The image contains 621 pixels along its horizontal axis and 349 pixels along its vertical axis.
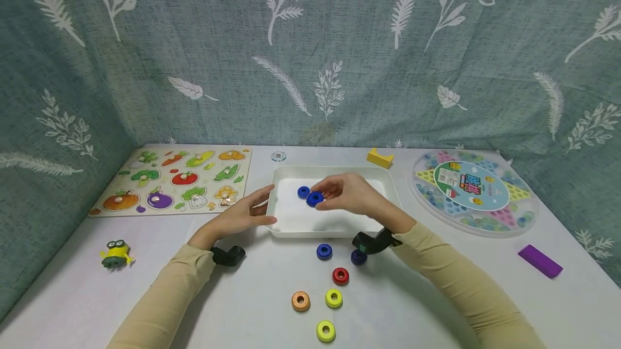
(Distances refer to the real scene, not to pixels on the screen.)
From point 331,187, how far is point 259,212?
0.543 ft

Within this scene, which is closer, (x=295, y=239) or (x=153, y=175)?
(x=295, y=239)

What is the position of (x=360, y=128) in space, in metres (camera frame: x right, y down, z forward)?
(0.112, -0.138, 0.631)

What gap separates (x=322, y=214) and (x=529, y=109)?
0.573 m

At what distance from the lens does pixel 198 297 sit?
375mm

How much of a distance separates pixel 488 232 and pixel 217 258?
516 mm

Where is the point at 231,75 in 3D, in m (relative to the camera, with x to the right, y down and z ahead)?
(-0.196, -0.247, 0.530)

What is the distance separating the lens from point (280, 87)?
55.2 centimetres

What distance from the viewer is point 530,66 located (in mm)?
513

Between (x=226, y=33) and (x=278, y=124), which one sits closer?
(x=226, y=33)

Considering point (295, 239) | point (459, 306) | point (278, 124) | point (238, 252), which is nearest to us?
point (459, 306)

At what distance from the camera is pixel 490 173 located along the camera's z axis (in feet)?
1.939

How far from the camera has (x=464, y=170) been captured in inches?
23.42

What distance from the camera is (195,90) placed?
21.68 inches

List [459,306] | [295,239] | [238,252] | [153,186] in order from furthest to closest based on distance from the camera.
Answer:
1. [153,186]
2. [295,239]
3. [238,252]
4. [459,306]

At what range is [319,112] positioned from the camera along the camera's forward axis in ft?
1.961

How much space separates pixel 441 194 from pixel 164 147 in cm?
70.4

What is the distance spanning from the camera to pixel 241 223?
15.50 inches

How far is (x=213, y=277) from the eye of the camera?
39.9cm

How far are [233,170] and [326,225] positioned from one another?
10.77 inches

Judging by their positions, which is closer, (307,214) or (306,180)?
(307,214)

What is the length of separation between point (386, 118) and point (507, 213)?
0.359 meters

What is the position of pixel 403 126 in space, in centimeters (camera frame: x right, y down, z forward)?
(22.8, -14.5, 63.2)
